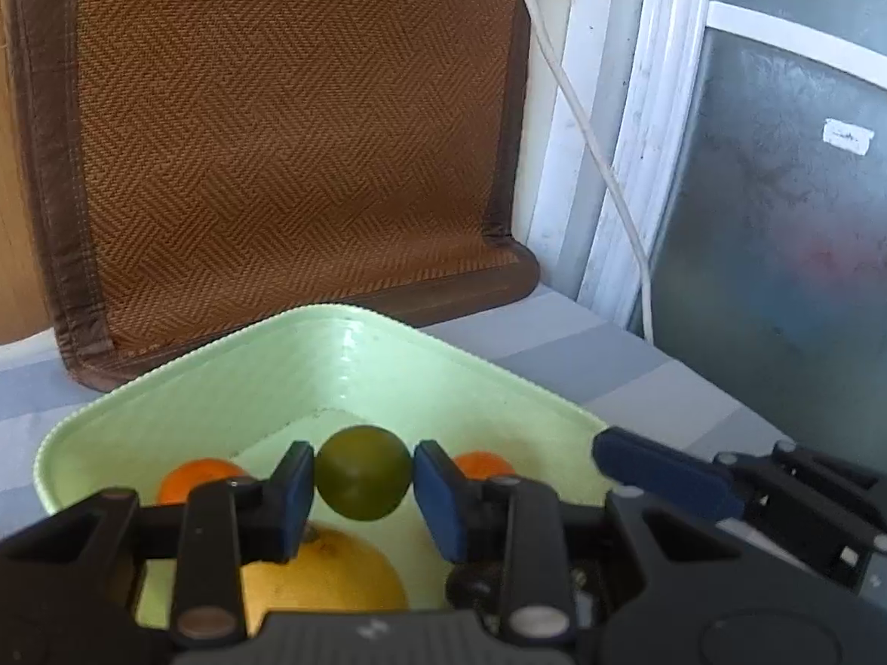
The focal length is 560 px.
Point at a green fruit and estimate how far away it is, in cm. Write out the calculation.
Location: (364, 467)
Opposite edges: (363, 425), (363, 520)
Size in the image = 520 − 425 = 95 px
Actual size ≈ 2.5 cm
Distance = focal length × actual size / size in the image = 560 × 2.5 / 95 = 14.7 cm
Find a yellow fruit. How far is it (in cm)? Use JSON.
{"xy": [339, 572], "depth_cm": 13.7}
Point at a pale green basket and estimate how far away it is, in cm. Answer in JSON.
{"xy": [310, 372], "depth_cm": 27.4}
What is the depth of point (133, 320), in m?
0.344
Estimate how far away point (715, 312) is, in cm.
42.1
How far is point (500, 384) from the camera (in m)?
0.236
